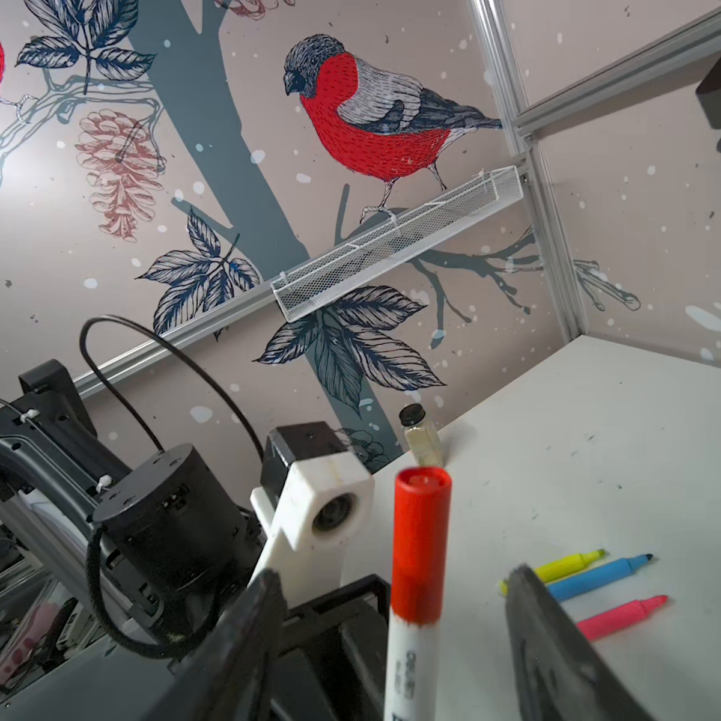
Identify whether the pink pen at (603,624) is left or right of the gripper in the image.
Right
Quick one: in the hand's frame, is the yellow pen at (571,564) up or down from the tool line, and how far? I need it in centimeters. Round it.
Down 30 centimeters
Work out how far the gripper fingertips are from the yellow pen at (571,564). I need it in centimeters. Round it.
42 centimeters
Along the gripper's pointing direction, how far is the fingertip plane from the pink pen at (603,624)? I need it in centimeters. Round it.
17 centimeters
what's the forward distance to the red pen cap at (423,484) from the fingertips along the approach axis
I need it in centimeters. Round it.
2 centimeters
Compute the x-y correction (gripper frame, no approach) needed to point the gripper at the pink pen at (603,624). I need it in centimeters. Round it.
Right 20 centimeters; down 29 centimeters
